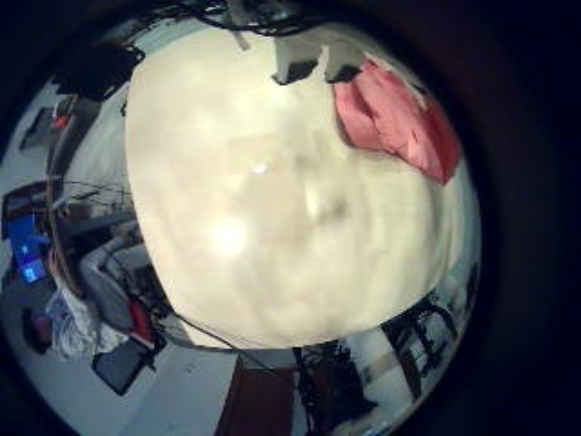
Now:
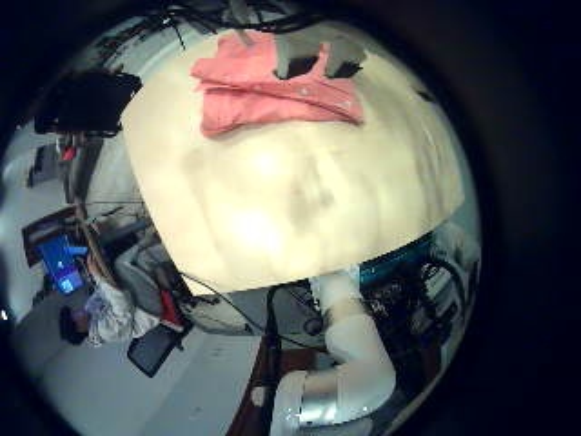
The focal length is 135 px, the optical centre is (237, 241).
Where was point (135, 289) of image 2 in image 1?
[101, 300]
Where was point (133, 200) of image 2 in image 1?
[112, 186]
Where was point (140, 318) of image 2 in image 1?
[107, 335]
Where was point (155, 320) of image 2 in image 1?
[123, 337]
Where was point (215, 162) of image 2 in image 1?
[298, 170]
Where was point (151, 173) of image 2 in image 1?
[155, 152]
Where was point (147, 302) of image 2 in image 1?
[116, 317]
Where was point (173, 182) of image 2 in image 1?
[198, 179]
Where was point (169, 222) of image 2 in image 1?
[173, 246]
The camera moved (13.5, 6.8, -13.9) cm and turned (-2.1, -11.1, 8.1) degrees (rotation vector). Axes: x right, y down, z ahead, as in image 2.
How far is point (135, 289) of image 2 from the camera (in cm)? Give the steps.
Same point in image 1: (101, 300)
Lens distortion: too large to triangulate
Depth ≈ 79.9 cm
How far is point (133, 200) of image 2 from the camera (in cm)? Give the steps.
Same point in image 1: (112, 186)
Lens distortion: too large to triangulate
Depth ≈ 142.4 cm
